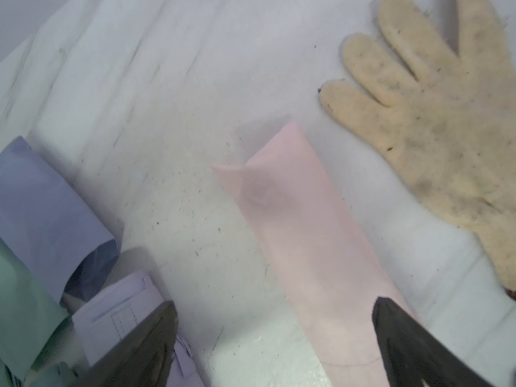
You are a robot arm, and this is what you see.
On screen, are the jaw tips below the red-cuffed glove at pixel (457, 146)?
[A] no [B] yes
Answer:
B
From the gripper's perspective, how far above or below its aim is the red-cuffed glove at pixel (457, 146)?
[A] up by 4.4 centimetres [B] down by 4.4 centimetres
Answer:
A
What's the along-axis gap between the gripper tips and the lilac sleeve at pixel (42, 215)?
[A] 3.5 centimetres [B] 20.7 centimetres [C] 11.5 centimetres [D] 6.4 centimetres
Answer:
C
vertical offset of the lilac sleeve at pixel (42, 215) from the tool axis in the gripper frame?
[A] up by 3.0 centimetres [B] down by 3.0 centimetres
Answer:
B
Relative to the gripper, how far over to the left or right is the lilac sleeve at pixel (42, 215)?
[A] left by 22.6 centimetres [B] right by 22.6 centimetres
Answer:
A
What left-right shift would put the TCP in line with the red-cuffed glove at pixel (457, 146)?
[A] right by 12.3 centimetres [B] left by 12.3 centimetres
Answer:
A
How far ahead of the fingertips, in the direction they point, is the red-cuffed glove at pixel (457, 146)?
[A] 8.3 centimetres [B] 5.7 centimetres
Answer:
A
